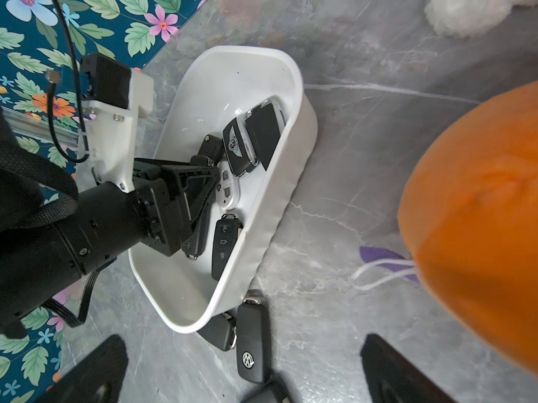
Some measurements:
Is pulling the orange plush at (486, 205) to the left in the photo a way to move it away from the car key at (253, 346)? no
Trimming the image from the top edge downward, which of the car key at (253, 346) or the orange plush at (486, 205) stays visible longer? the car key
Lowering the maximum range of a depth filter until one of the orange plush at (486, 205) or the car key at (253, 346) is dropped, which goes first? the car key
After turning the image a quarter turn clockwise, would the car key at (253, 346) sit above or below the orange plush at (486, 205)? above
